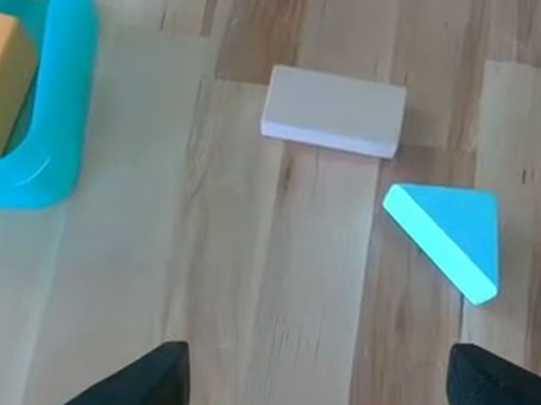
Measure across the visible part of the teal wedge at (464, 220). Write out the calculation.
Physical span ≈ 3.6 cm
Endpoints: (427, 255), (493, 195)
Span in the image = √((493 − 427)² + (255 − 195)²) = 89 px
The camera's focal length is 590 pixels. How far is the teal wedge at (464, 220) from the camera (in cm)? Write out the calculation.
Depth = focal length × physical span / span in the image = 590 × 3.6 / 89 = 23.9 cm
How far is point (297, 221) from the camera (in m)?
0.261
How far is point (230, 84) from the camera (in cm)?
27.5
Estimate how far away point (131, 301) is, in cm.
25.3
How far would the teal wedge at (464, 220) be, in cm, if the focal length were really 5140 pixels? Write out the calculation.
Depth = focal length × physical span / span in the image = 5140 × 3.6 / 89 = 207.9 cm
